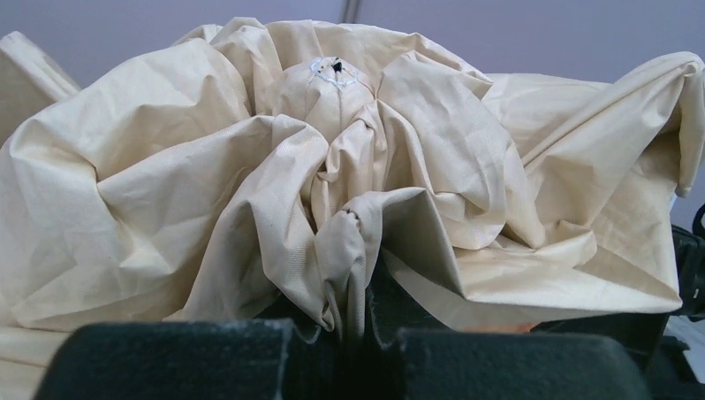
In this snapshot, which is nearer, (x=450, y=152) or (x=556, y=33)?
(x=450, y=152)

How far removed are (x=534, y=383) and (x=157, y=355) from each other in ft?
0.10

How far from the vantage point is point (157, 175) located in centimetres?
9.1

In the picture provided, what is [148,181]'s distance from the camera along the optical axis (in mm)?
91

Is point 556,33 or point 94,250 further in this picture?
point 556,33

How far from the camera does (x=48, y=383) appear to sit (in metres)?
0.03

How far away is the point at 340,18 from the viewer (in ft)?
2.78

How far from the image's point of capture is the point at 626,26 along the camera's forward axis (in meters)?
0.55

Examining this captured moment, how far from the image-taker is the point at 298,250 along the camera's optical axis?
3.05 inches

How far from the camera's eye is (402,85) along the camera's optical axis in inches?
4.37

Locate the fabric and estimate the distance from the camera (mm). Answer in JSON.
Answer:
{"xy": [324, 192], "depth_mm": 92}

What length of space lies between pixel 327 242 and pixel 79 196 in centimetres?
6.2

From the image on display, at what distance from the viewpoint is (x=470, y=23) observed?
69.4 centimetres

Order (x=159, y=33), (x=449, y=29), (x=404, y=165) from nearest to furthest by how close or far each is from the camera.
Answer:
1. (x=404, y=165)
2. (x=159, y=33)
3. (x=449, y=29)

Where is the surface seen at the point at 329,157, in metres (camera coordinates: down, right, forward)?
(-0.010, -0.006, 0.095)

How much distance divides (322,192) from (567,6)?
0.67 m

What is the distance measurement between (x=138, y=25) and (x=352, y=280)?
24.49 inches

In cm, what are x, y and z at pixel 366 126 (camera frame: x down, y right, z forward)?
(-1.9, 0.4, 10.0)
